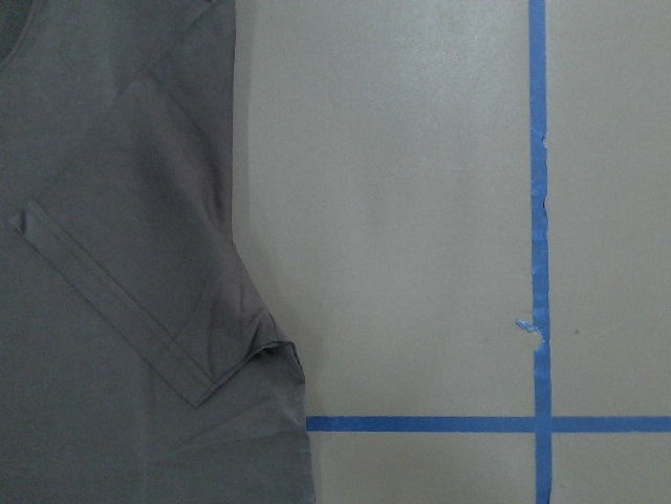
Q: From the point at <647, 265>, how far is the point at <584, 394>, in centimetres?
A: 8.9 centimetres
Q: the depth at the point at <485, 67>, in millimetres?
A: 309 millimetres
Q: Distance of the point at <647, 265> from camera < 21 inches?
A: yes
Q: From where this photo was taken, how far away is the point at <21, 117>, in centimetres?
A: 32.8 centimetres
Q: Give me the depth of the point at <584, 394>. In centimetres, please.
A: 29.9 centimetres
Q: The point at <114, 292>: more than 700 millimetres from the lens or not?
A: no
